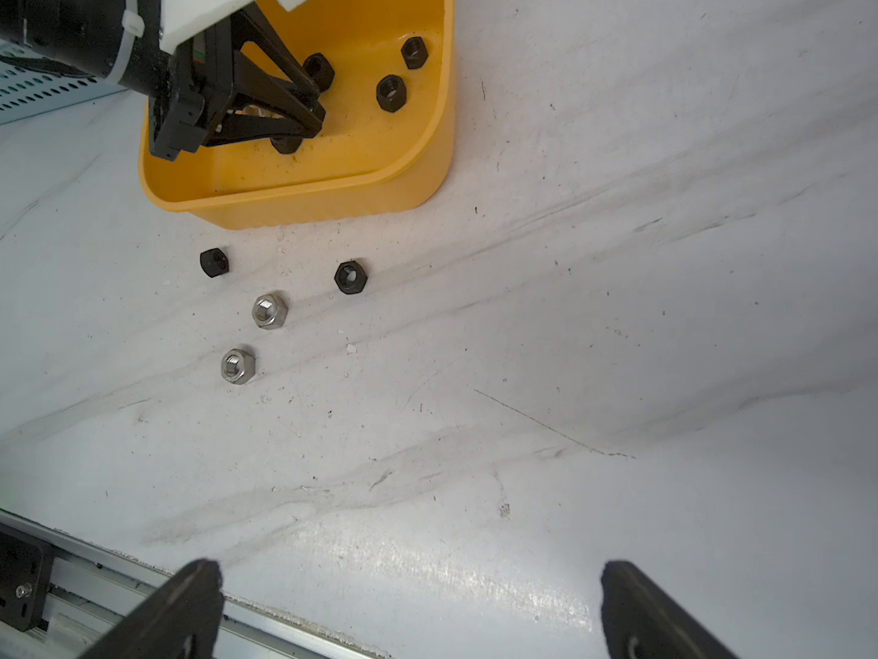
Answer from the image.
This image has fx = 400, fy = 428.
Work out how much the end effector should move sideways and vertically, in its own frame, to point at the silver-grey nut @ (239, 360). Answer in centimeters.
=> Left: 13.7 cm, down: 5.9 cm.
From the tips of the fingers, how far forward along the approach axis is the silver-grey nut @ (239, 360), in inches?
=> 8.5 in.
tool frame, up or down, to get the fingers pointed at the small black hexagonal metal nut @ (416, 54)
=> Up.
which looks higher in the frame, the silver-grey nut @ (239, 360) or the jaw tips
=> The silver-grey nut @ (239, 360).
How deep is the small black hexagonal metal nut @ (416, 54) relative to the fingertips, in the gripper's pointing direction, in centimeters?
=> 30.0 cm.
